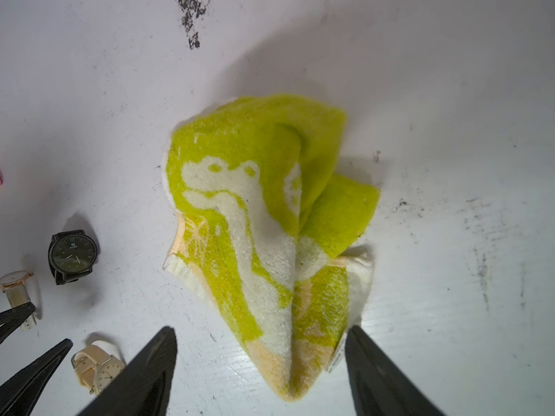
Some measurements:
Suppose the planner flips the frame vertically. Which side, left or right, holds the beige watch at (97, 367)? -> left
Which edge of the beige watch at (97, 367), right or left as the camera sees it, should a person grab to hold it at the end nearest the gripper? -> right
